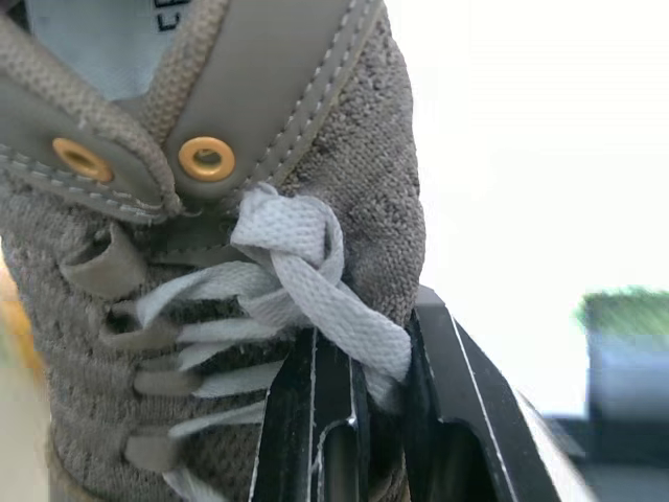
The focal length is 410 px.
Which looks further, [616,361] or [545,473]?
[616,361]

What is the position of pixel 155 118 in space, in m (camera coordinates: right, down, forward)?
(-0.028, -0.021, 0.063)

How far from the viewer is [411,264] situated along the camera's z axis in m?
0.073

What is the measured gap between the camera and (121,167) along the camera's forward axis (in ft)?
0.197

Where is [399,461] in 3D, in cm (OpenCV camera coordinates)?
(1.2, 4.0, 7.7)

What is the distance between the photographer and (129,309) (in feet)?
0.261

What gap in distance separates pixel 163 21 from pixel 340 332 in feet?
0.226

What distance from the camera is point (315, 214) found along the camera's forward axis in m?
0.070

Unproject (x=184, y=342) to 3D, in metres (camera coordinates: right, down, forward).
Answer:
(-0.030, 0.018, 0.081)

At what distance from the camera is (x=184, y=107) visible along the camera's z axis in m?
0.064

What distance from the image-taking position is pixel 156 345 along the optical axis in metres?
0.081

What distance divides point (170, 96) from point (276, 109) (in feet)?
0.053

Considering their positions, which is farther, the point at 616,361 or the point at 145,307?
the point at 616,361

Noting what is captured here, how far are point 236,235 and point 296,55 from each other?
0.030 m

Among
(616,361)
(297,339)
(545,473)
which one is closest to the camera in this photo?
(545,473)

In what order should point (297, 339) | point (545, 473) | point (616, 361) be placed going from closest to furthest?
point (545, 473) → point (297, 339) → point (616, 361)

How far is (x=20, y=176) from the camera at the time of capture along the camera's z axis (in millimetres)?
62

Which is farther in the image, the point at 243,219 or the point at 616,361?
the point at 616,361

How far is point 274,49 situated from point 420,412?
0.060 metres

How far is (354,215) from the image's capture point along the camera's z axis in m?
0.074

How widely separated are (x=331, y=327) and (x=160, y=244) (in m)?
0.037

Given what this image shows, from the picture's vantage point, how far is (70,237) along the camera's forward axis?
0.233 ft

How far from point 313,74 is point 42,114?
4.0 cm
